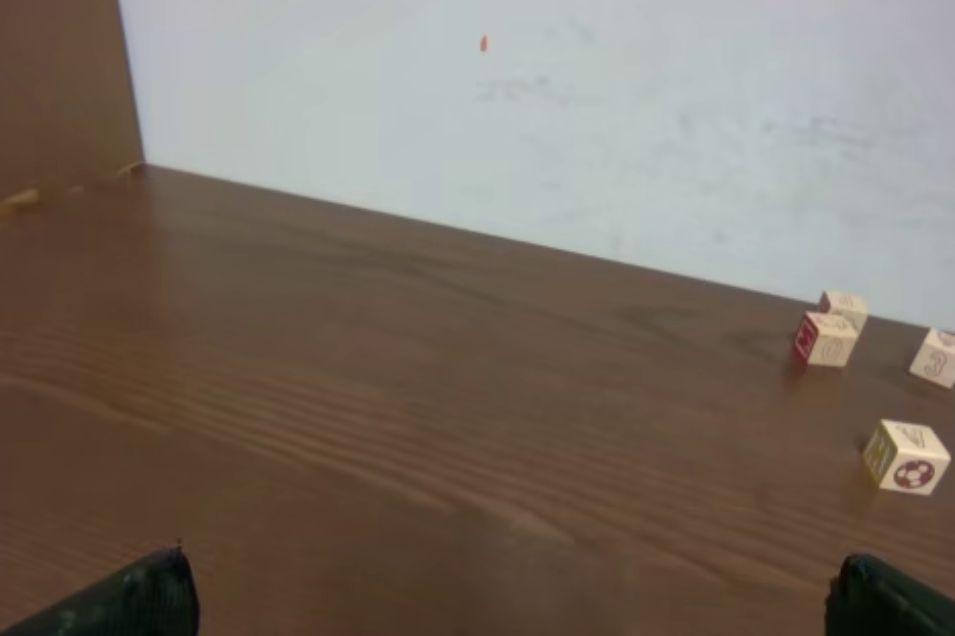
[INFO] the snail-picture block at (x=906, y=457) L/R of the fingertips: right
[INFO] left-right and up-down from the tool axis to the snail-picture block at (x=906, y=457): right 222 mm, down 144 mm
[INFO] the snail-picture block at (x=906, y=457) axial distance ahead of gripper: 238 mm
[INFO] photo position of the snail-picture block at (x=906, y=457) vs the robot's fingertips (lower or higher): higher
